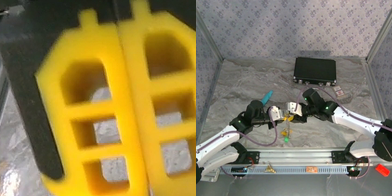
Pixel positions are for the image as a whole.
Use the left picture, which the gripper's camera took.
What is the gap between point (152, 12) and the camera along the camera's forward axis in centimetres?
7.9

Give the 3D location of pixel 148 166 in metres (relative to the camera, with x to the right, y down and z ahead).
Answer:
(0.012, 0.017, 0.086)

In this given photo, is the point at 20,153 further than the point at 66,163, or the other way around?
the point at 20,153

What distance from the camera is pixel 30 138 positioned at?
87 millimetres

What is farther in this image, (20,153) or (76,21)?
(20,153)

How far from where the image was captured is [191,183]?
0.09 metres

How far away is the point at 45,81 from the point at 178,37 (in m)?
0.03

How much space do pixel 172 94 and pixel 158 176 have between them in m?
0.02

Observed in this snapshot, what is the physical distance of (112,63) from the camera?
8.2cm

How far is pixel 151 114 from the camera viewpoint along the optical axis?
0.271 feet

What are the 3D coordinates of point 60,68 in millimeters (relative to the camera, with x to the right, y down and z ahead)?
(-8, -6, 83)

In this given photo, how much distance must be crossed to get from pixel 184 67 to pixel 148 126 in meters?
0.02

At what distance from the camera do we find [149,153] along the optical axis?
8.5 cm

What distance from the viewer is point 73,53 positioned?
8.2 centimetres

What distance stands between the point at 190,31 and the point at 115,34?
16 mm

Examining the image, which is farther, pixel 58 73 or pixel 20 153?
pixel 20 153

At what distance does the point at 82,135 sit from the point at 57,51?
0.02m

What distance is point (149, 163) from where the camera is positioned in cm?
8.6

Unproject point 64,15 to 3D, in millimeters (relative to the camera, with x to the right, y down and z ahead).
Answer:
(-7, -18, 82)

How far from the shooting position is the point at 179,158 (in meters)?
0.29
